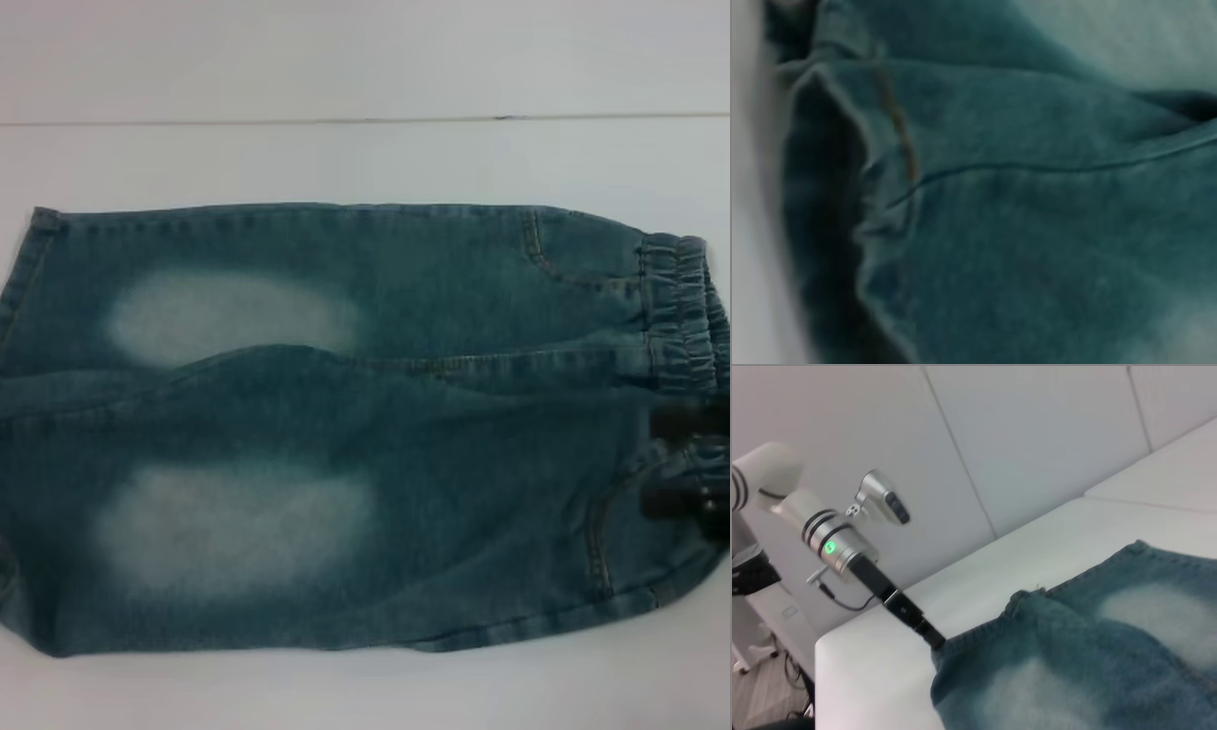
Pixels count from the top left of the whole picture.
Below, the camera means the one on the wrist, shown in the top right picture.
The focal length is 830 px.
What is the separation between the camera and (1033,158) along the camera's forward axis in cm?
22.7

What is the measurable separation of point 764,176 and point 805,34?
38 mm

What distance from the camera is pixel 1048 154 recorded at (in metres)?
0.23

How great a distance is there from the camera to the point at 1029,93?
22.6 centimetres

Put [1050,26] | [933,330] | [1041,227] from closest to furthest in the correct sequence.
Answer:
[933,330] → [1041,227] → [1050,26]

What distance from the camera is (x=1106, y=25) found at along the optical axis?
11.93 inches

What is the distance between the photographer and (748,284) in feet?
0.60

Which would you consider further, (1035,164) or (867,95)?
(1035,164)

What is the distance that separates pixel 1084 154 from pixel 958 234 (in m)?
0.05

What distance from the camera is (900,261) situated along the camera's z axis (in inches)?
7.81

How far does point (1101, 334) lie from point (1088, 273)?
0.02 meters

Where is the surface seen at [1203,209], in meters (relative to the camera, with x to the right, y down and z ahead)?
(0.077, 0.009, 0.278)

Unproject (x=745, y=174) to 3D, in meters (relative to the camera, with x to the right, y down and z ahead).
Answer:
(-0.051, -0.002, 0.190)

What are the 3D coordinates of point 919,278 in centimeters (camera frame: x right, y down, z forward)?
(-1.3, 2.3, 20.2)

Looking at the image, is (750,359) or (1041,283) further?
(1041,283)

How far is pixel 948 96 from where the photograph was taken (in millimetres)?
207

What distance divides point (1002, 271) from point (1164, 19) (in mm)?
156

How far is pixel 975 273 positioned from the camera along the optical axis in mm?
214

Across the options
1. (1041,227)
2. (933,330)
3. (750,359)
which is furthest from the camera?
(1041,227)

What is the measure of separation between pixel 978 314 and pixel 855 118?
0.202 feet

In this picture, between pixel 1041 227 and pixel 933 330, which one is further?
pixel 1041 227

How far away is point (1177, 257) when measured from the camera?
0.27 metres
